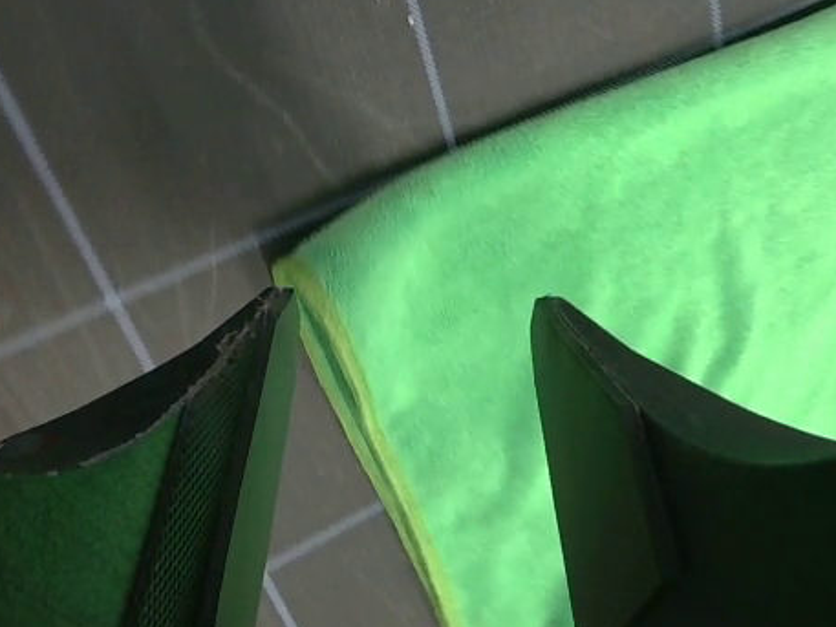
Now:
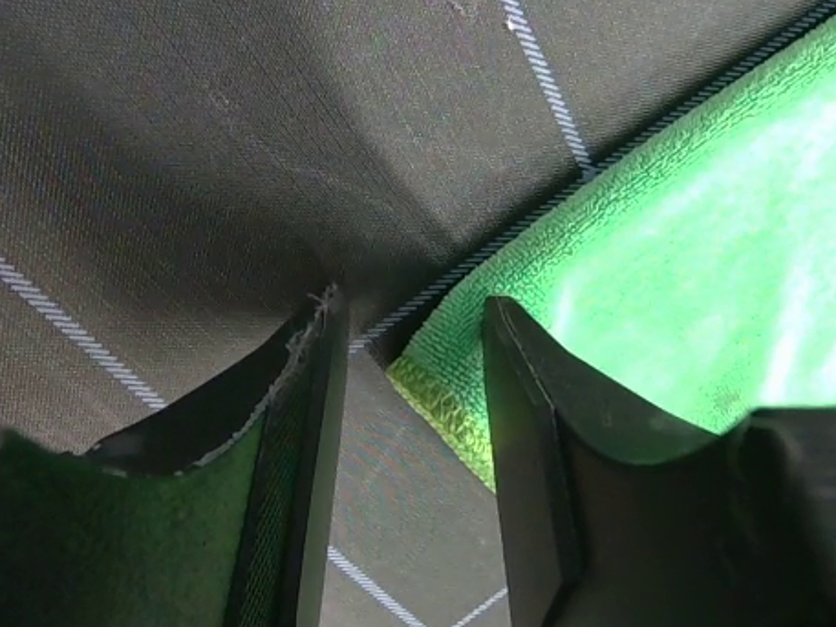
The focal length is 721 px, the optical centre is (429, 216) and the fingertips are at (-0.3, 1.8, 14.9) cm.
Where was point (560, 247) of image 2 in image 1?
[423, 200]
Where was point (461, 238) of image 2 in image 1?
[352, 173]
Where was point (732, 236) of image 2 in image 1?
[554, 227]
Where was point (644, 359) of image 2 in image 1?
[476, 315]
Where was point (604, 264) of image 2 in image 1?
[454, 221]
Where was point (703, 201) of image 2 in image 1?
[534, 190]
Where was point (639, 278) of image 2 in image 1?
[479, 241]
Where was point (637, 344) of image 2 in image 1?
[472, 300]
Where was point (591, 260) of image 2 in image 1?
[445, 215]
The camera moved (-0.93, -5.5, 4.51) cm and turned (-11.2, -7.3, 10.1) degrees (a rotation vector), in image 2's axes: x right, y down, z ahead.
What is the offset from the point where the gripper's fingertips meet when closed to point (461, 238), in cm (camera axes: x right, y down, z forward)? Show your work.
Same point in image 1: (352, 173)
Lens distortion: small
Corrected for the turn = (352, 173) rotated by (11.2, 7.3, -10.1) degrees = (424, 36)
Parallax in y = 36 − 238 = -202 px
Pixels from centre = 36 − 216 = -180 px
Depth = (focal length × move down − pixels from centre × move ahead) ÷ parallax = (721 × (-5.5) − (-180) × 4.51) ÷ (-202) = (-3965.5 − (-811.8)) ÷ (-202) = -3153.7 ÷ (-202) = 15.6 cm
Right of the camera = (x − centre x) × depth ÷ focal length = (461 − 429) × 15.6 ÷ 721 = 0.7 cm
Down from the camera = (y − centre y) × depth ÷ focal length = (238 − 216) × 15.6 ÷ 721 = 0.5 cm
Offset = (right, down, depth) − fingertips = (0.7, 0.5, 15.6) − (-0.3, 1.8, 14.9) = (1.0, -1.3, 0.7) cm
Between the fingers? maybe
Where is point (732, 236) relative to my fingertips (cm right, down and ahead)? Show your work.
Same point in image 1: (554, 227)
Lens distortion: small
Corrected for the turn = (554, 227) rotated by (11.2, 7.3, -10.1) degrees = (642, 51)
Parallax in y = 51 − 236 = -185 px
Pixels from centre = 51 − 216 = -165 px
Depth = (focal length × move down − pixels from centre × move ahead) ÷ parallax = (721 × (-5.5) − (-165) × 4.51) ÷ (-185) = (-3965.5 − (-744.15)) ÷ (-185) = -3221.35 ÷ (-185) = 17.4 cm
Right of the camera = (x − centre x) × depth ÷ focal length = (732 − 429) × 17.4 ÷ 721 = 7.3 cm
Down from the camera = (y − centre y) × depth ÷ focal length = (236 − 216) × 17.4 ÷ 721 = 0.5 cm
Offset = (right, down, depth) − fingertips = (7.3, 0.5, 17.4) − (-0.3, 1.8, 14.9) = (7.6, -1.3, 2.5) cm
Between the fingers? no
